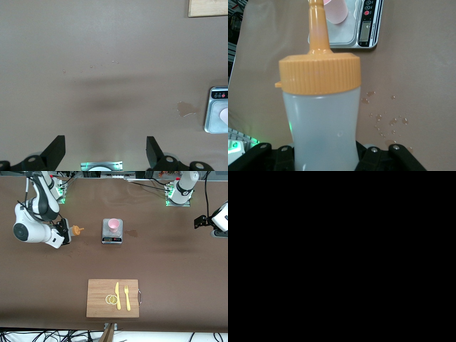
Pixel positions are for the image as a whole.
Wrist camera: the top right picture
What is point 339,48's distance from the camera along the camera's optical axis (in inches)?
14.74

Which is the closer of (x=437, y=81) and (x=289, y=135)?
(x=437, y=81)

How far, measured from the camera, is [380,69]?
339mm

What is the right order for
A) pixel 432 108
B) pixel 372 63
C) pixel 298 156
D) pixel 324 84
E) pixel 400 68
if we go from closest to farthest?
pixel 324 84 → pixel 298 156 → pixel 432 108 → pixel 400 68 → pixel 372 63

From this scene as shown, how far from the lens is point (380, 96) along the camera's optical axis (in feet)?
1.082

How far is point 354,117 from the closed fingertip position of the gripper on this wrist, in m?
0.148

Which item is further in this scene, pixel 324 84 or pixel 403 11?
pixel 403 11

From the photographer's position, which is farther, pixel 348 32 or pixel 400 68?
pixel 348 32

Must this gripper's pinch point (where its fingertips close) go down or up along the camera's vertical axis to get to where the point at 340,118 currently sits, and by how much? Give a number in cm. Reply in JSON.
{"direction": "up", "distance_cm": 3.8}

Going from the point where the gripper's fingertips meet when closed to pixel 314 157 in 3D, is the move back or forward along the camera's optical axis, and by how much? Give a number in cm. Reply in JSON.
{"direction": "back", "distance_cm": 7.1}

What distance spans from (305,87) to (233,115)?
639mm

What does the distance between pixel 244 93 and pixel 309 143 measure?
58.2 centimetres

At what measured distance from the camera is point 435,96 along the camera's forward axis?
285 millimetres

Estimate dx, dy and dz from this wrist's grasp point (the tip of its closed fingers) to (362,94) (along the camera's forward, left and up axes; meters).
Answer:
(0.184, -0.061, 0.038)

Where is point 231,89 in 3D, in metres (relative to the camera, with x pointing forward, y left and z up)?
(0.585, 0.479, -0.012)

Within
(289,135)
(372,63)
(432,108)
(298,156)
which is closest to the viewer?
(298,156)

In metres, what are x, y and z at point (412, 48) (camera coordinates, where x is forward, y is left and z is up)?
(0.317, -0.161, 0.086)

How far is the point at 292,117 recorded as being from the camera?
9.3 cm

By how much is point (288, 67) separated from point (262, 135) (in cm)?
49.3

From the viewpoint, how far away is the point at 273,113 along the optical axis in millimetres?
461

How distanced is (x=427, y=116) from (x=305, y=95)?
0.291 metres

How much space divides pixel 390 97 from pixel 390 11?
0.724 ft

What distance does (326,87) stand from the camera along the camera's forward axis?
8.0 centimetres

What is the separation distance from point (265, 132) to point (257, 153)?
1.440 ft

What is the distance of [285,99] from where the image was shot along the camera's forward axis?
0.297ft

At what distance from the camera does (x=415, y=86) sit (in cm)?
30.3

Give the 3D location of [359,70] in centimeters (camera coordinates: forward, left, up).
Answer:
(25.7, -3.1, 2.9)
